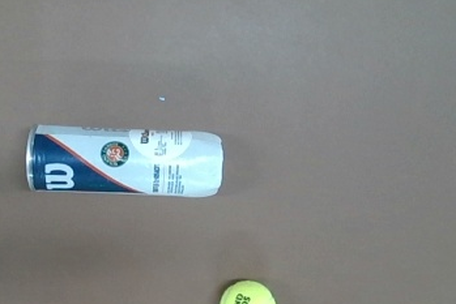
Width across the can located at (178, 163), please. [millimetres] ~68 mm
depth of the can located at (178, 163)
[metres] ~0.546 m
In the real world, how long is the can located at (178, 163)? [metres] ~0.209 m
